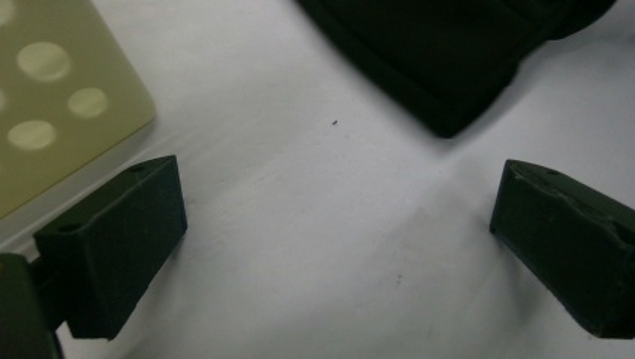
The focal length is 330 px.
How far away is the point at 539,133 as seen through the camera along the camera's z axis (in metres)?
0.11

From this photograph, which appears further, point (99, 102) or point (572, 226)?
point (99, 102)

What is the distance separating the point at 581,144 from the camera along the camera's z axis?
0.11 metres

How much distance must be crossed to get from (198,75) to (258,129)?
0.03m

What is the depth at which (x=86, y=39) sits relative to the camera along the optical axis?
0.251ft

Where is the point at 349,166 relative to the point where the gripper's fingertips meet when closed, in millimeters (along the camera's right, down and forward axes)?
(1, -6, -6)

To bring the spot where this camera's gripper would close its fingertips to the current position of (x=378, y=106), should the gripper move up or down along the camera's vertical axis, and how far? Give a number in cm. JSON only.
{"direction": "up", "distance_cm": 2.8}

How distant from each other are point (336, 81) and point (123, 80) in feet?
0.22

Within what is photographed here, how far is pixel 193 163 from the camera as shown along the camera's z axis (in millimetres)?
105

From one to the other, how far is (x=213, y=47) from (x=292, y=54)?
0.03 meters

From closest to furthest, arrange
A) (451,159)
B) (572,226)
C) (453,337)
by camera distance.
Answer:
(572,226) < (453,337) < (451,159)

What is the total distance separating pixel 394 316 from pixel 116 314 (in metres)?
0.07

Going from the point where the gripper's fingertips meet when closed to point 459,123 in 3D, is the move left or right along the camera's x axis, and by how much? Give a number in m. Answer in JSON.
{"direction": "right", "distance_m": 0.040}

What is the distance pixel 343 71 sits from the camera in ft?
0.40

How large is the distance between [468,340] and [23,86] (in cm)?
12.5

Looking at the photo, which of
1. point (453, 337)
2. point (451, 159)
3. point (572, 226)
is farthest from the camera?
point (451, 159)

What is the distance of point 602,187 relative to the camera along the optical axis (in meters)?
0.10

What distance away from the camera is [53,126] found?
0.274ft

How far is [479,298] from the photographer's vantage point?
0.09 metres

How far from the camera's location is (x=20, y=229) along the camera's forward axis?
95mm

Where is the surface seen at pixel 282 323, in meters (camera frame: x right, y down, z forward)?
(-0.009, 0.039, 0.087)

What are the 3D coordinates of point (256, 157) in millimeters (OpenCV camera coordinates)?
(-20, -7, 106)

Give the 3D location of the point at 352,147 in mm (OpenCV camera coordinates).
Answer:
(12, -11, 109)

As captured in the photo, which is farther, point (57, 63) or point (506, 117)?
point (506, 117)

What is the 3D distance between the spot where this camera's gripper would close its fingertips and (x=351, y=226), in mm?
18

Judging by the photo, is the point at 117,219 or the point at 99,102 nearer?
the point at 117,219

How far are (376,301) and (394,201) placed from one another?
3.0 cm
